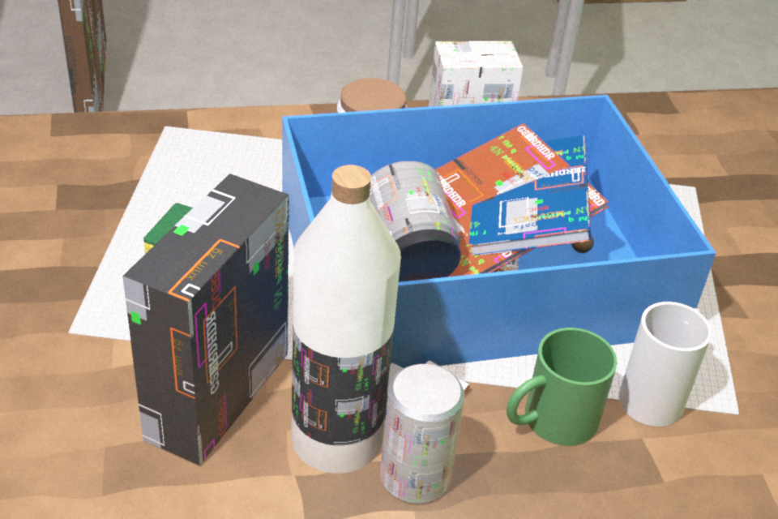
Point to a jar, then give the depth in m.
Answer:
(416, 219), 1.075 m

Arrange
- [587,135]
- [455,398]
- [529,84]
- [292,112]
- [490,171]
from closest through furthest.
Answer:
[455,398]
[490,171]
[587,135]
[292,112]
[529,84]

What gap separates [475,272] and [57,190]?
523mm

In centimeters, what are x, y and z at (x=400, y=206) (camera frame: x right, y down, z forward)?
(1.2, -5.4, 108.8)

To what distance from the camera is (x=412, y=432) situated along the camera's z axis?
3.001 ft

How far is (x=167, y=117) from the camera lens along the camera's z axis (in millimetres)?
1425

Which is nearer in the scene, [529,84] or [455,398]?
[455,398]

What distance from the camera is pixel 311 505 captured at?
97.2 cm

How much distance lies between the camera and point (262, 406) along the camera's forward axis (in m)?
1.057

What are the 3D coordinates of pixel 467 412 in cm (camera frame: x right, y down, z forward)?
(7.8, 15.2, 106.9)

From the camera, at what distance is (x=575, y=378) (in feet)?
3.547

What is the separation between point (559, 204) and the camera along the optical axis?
115.7 centimetres

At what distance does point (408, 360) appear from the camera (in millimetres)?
1096

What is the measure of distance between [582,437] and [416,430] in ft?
0.688

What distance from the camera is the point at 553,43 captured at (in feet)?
9.092

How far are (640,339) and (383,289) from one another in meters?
0.299

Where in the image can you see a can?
(421, 432)

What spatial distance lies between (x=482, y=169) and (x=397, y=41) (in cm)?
123.3

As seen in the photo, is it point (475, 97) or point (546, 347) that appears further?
point (475, 97)
